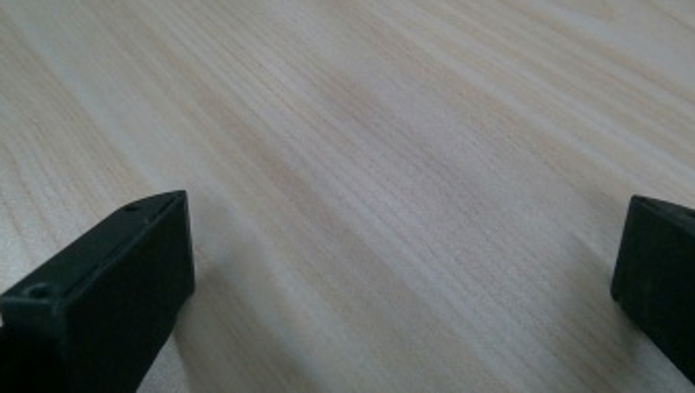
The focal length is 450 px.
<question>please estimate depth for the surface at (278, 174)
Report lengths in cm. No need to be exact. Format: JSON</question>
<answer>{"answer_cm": 11}</answer>
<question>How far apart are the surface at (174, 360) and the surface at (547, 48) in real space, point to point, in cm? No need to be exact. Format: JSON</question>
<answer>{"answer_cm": 12}</answer>
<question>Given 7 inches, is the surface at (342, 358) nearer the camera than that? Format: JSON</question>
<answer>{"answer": true}</answer>
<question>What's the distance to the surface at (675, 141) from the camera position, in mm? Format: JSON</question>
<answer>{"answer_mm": 113}</answer>
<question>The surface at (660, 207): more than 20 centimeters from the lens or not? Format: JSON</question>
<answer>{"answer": false}</answer>
